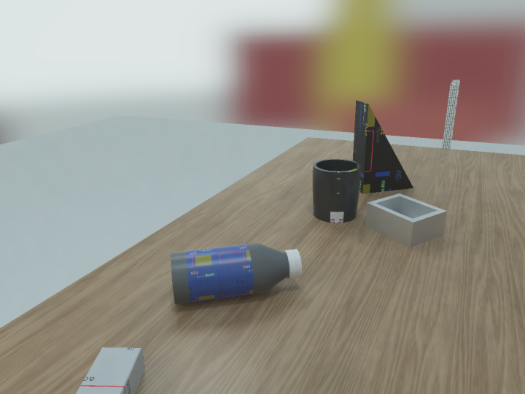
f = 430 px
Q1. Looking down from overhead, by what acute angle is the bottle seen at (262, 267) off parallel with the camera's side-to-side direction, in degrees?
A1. 11°

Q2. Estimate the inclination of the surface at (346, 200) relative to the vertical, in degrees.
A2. 2°

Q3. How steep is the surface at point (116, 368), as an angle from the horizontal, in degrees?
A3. 0°

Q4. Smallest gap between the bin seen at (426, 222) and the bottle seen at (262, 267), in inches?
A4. 6in

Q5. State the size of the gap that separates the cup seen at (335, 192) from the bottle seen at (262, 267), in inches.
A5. 6in

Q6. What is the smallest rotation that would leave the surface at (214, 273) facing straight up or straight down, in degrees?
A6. 61°

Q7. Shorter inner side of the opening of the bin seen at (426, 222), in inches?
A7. 2in

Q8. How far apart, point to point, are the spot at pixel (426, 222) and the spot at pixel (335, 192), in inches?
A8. 5in

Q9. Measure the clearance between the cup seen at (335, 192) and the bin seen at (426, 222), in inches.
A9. 1in

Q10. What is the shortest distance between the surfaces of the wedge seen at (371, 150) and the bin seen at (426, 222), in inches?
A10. 4in

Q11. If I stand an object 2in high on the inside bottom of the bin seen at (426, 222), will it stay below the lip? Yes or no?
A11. no

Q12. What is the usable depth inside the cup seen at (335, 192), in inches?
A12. 3in

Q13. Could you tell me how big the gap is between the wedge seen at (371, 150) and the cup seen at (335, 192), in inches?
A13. 3in

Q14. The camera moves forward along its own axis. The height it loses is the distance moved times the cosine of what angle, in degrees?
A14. 69°

